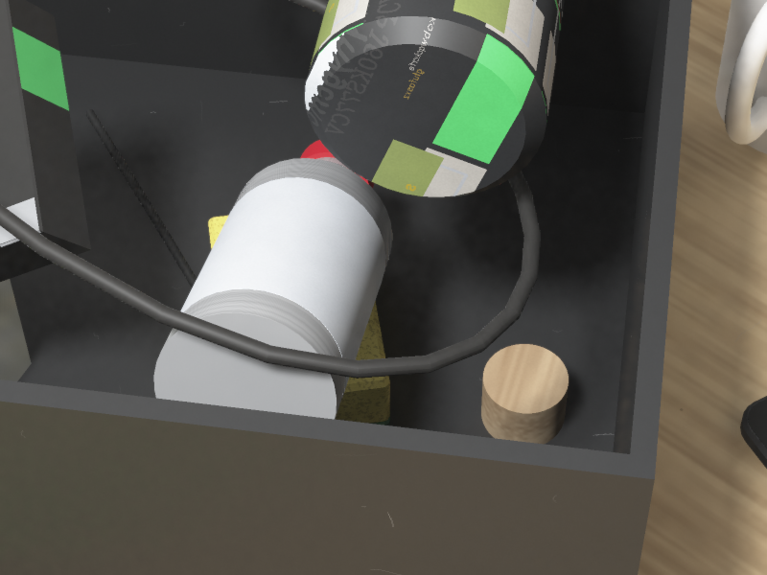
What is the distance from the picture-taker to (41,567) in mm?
626

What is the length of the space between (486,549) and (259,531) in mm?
68

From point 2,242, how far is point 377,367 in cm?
13.7

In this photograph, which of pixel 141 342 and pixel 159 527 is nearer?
pixel 159 527

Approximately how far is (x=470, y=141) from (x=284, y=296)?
7.8cm

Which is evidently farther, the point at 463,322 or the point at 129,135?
the point at 129,135

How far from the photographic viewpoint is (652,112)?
716 millimetres

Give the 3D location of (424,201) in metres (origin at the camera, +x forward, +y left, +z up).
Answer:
(0.816, -0.017, 0.035)

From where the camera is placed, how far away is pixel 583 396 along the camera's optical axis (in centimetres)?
75.6

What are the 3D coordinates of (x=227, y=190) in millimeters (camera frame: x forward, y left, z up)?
(821, 64, 40)

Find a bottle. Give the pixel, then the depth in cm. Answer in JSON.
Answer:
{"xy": [284, 288], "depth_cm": 62.8}

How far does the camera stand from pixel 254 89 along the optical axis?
33.73 inches

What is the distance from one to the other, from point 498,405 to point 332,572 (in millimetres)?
145

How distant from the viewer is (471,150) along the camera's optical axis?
639 millimetres

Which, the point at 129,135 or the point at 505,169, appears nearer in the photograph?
the point at 505,169

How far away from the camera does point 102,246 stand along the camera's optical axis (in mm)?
803

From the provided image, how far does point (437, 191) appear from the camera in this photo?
0.66m

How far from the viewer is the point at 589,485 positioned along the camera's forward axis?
54.2 cm
